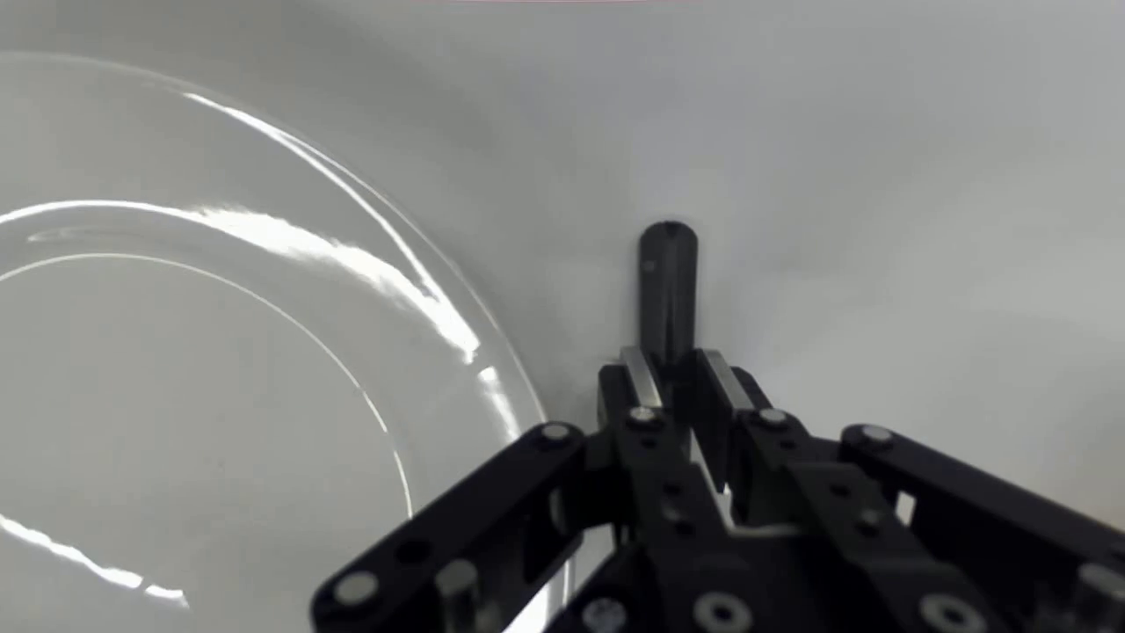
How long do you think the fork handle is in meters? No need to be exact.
approximately 0.04 meters
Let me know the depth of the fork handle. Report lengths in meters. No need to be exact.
approximately 0.16 meters
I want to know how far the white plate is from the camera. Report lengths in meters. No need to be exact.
approximately 0.18 meters
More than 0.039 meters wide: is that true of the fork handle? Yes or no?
no
